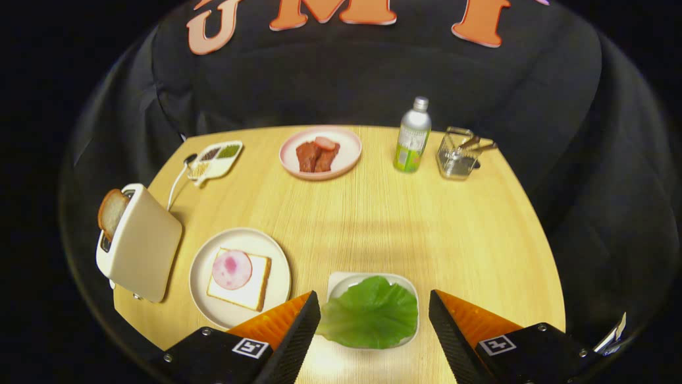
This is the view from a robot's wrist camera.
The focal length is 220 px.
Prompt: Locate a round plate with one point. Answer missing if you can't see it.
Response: [203, 278]

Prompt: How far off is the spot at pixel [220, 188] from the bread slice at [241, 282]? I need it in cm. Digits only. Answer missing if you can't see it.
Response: 29.7

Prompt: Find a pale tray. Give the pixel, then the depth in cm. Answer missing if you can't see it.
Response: [342, 280], 30.9 cm

